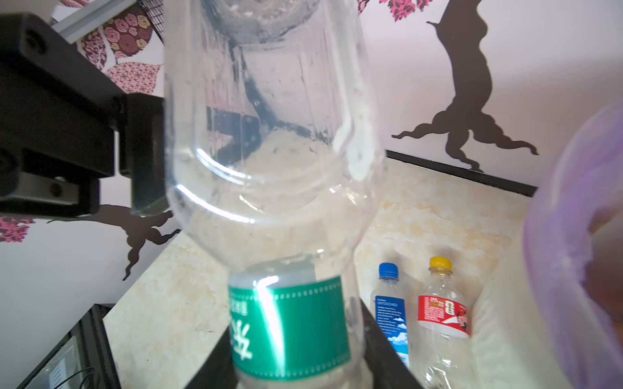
So how far away from us is the spot at (426, 75) in this picture?
A) 404 millimeters B) 279 millimeters C) 193 millimeters
A) 404 millimeters
please estimate depth for the spot at (534, 253)
A) 76 millimeters B) 173 millimeters C) 114 millimeters
C) 114 millimeters
I'd like the distance from the camera to the spot at (108, 351).
A) 495 millimeters B) 878 millimeters
A) 495 millimeters
In this picture, how far from the camera is the spot at (105, 249)?
A) 575 millimeters B) 215 millimeters C) 352 millimeters
A) 575 millimeters
Work out how far the spot at (466, 255) is from the camera's viewpoint.
A) 187 millimeters B) 1412 millimeters C) 720 millimeters D) 367 millimeters
D) 367 millimeters
Can you tell if the spot at (141, 81) is closer to the camera than the spot at (150, 163)?
A) Yes B) No
B) No
